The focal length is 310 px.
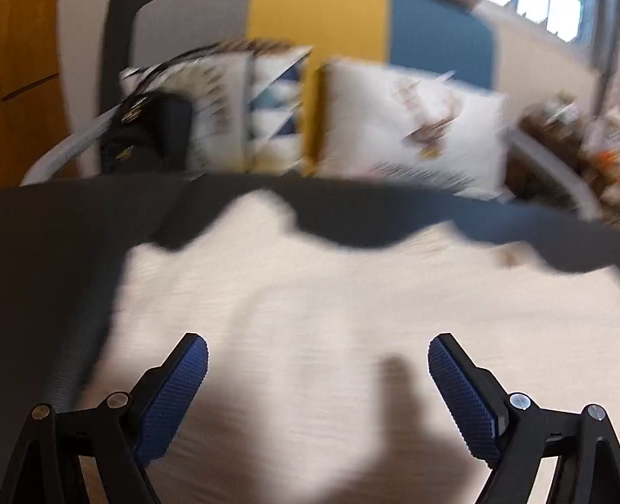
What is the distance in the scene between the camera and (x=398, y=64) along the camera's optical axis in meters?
0.677

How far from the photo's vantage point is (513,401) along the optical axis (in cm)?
6.4

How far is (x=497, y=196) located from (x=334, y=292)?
772 millimetres

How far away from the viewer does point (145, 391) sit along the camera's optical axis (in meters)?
0.076

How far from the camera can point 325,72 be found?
0.676 meters

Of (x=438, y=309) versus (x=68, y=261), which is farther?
(x=68, y=261)

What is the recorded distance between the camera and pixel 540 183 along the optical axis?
99.9cm

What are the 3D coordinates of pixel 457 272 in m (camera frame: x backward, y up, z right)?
(-0.191, -0.014, 0.100)

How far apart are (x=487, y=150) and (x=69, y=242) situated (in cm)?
86.5

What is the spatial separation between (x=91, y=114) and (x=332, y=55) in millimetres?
966

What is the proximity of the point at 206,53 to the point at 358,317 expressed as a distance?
2.475 ft

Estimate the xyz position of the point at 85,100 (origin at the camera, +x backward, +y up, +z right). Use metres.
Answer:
(-0.865, 0.610, -0.908)

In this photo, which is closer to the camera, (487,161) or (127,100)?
(127,100)

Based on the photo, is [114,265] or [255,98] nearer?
[114,265]

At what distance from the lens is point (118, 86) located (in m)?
0.698

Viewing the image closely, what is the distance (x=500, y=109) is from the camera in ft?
2.147

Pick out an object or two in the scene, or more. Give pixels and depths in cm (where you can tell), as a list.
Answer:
- cream sweater [371, 345]: 14.4 cm
- sofa [321, 17]: 62.1 cm
- bag [147, 131]: 55.0 cm
- desk [13, 270]

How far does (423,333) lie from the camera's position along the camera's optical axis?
0.494 ft
